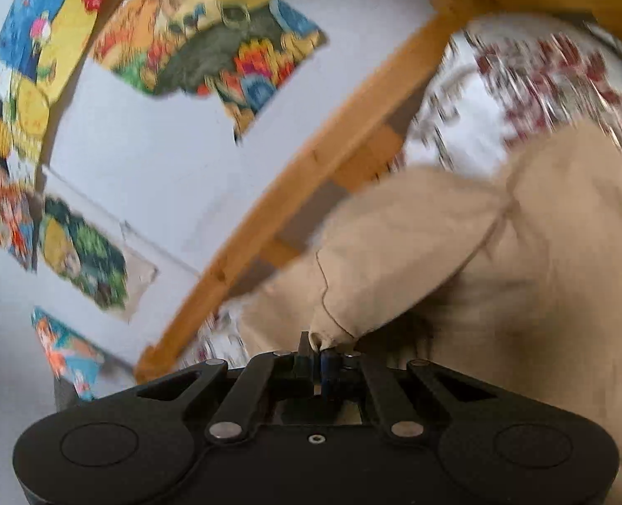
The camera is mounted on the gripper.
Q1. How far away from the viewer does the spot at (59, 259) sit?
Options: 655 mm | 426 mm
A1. 655 mm

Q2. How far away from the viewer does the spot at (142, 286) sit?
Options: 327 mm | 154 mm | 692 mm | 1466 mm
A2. 692 mm

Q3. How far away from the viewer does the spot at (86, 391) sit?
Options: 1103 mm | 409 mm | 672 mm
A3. 672 mm

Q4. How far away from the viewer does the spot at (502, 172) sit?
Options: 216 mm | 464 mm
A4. 216 mm

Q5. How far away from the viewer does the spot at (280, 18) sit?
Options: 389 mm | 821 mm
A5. 389 mm

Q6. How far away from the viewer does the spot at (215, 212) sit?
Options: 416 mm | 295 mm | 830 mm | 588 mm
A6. 588 mm

